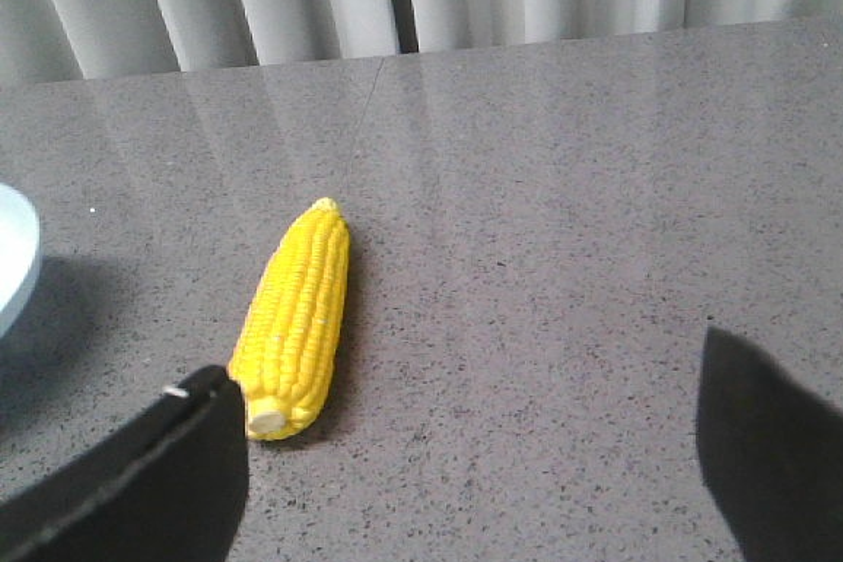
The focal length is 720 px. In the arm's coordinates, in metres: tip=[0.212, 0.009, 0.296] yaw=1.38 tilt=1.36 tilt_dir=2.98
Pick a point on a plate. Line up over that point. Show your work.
Plate: pixel (26, 262)
Where the gripper would land: below the picture
Gap right in the picture: about -0.247 m
Gap up in the picture: about 0.220 m
Picture right, in the arm's axes = (cos(yaw), sin(yaw)) = (cos(1.38), sin(1.38)) = (0.190, 0.982)
Picture up, in the arm's axes = (-sin(yaw), cos(yaw)) = (-0.982, 0.190)
Move = gap right * picture right + gap up * picture up = -0.247 * (0.190, 0.982) + 0.220 * (-0.982, 0.190) = (-0.263, -0.201) m
Target = tip + move = (0.212, 0.009) + (-0.263, -0.201) = (-0.051, -0.192) m
Distance to move = sqrt((-0.263)^2 + (-0.201)^2) = 0.331 m
Lined up before moving (within 0.02 m)? 0.331 >= 0.02, so no
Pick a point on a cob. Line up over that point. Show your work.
Cob: pixel (283, 355)
Where the gripper would land: below the picture
Gap right in the picture: about -0.108 m
Gap up in the picture: about 0.165 m
Picture right, in the arm's axes = (cos(yaw), sin(yaw)) = (cos(1.38), sin(1.38)) = (0.190, 0.982)
Picture up, in the arm's axes = (-sin(yaw), cos(yaw)) = (-0.982, 0.190)
Move = gap right * picture right + gap up * picture up = -0.108 * (0.190, 0.982) + 0.165 * (-0.982, 0.190) = (-0.183, -0.075) m
Target = tip + move = (0.212, 0.009) + (-0.183, -0.075) = (0.029, -0.066) m
Distance to move = sqrt((-0.183)^2 + (-0.075)^2) = 0.198 m
Lined up before moving (within 0.02 m)? 0.198 >= 0.02, so no
